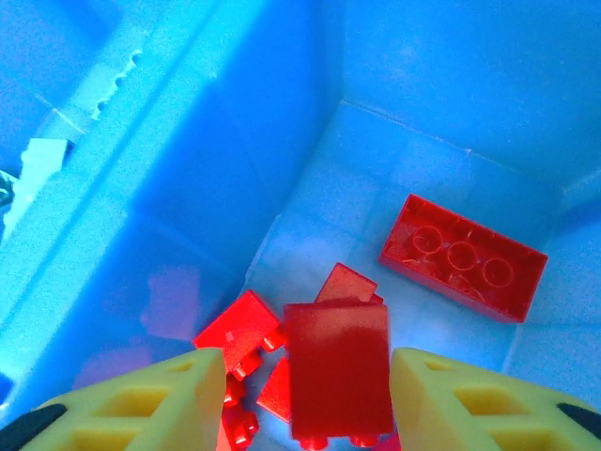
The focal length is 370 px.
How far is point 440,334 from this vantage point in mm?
171

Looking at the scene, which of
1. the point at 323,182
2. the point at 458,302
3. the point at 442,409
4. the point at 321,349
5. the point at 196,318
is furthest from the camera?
the point at 323,182

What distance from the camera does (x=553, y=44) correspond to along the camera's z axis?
0.393ft

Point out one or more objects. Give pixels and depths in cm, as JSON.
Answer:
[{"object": "red brick", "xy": [338, 376], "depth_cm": 11.7}, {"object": "tray floor", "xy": [413, 160], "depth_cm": 19.2}]

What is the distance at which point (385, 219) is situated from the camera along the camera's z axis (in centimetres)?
18.7

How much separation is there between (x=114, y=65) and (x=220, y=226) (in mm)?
161

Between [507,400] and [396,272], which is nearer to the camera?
[507,400]

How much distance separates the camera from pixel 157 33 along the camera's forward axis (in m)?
0.093

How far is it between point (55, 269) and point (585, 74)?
16.7 cm

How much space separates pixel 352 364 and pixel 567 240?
11.6 cm

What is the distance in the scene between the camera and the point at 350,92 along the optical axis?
19.4 centimetres

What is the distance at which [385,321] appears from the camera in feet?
0.392

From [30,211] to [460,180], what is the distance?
17.8cm

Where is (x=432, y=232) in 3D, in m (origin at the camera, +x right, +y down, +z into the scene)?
(0.057, 0.001, 0.159)

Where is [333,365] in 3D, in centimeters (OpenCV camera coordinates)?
(1.0, 4.4, 11.8)

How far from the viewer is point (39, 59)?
19.7cm

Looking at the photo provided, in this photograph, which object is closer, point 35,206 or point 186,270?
point 35,206

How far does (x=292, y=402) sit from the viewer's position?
0.117m
